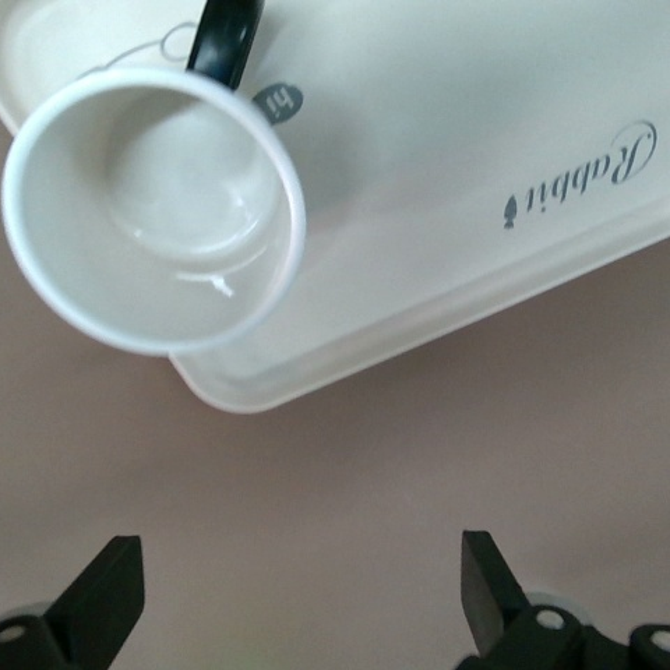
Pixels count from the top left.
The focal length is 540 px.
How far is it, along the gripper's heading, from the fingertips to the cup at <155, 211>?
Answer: Still 4.1 inches.
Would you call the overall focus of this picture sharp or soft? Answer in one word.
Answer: Soft
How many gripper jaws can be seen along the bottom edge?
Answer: Two jaws
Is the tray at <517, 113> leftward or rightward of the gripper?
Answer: Pretty sure it's right.
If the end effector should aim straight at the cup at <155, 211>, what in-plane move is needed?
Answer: Roughly 3.1 inches left and 4.5 inches up.
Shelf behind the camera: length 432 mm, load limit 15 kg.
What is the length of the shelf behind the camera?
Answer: The shelf behind the camera is 432 mm long.
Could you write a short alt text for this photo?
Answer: An empty white mug with a dark handle rests over the corner of a pale printed tray, with black gripper jaws below.
